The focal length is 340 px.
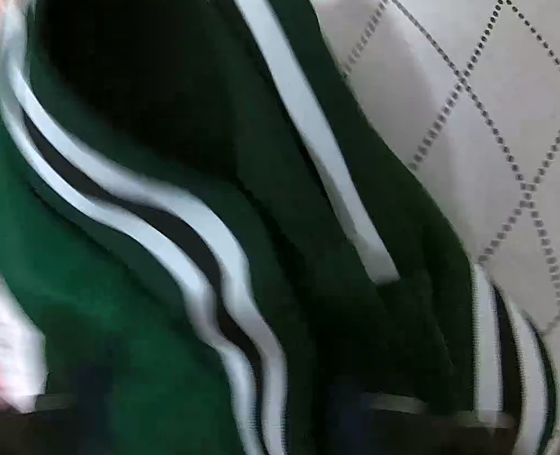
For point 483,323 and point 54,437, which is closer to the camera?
point 54,437

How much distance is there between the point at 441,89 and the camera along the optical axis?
0.145 metres

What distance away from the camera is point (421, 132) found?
15.3 cm

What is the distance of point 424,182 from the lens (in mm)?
156

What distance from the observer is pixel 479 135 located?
0.457ft

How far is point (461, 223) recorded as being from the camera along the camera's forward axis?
0.149m

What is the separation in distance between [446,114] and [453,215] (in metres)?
0.049

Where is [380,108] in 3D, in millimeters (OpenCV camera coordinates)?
(53, -60, 161)

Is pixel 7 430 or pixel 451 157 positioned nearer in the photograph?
pixel 7 430

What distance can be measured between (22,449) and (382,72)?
19.9cm

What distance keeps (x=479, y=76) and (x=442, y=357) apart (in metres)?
0.130

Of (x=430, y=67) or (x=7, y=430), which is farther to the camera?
(x=430, y=67)

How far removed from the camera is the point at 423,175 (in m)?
0.155

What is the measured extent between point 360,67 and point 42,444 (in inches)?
7.72

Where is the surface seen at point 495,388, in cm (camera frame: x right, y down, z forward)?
(11.7, 7.9, 13.6)

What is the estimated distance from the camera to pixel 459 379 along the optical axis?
0.129m

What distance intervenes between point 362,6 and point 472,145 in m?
0.093

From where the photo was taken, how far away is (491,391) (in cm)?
13.7

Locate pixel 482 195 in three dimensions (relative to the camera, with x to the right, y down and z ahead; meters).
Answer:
(0.099, -0.016, 0.142)

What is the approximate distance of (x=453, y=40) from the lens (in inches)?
5.39

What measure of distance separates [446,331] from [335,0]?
17.9 centimetres
